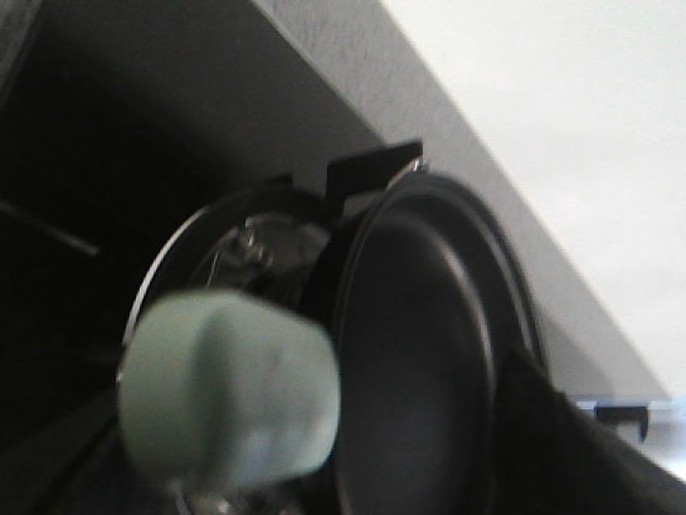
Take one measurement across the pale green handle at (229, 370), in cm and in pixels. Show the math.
Real size: about 2.8 cm
Edge pixels: (229, 292), (229, 489)
Size in the image = 489 - 292 = 197 px
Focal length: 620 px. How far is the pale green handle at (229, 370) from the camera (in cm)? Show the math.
Distance from the camera = focal length * real size / size in the image = 620 * 2.8 / 197 = 8.8 cm
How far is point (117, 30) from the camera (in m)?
0.23
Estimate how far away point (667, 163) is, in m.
0.52
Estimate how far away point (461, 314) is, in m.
0.28
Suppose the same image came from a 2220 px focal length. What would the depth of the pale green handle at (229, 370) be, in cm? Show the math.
Distance from the camera = focal length * real size / size in the image = 2220 * 2.8 / 197 = 31.6 cm
